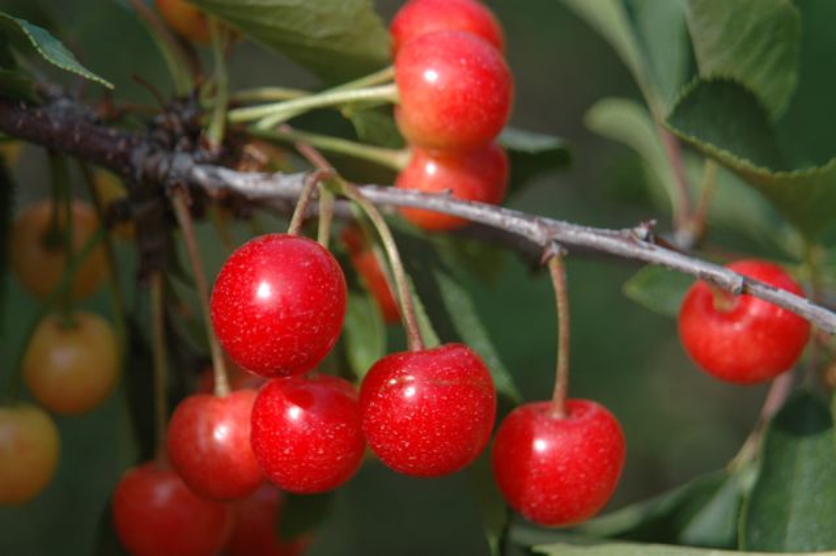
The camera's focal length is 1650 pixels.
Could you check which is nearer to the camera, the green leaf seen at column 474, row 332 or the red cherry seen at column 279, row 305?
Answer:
the red cherry
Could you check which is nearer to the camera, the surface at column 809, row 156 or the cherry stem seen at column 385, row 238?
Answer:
the cherry stem seen at column 385, row 238
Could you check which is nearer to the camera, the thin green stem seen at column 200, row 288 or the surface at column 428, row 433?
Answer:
the surface at column 428, row 433
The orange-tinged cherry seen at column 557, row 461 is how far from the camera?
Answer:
249 millimeters
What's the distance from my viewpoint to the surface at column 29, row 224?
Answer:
313 millimeters
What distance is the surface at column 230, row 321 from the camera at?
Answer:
225 millimeters
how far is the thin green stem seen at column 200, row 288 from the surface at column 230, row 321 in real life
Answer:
44 millimeters
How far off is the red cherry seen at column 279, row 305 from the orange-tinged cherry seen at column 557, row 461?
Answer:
53 millimeters
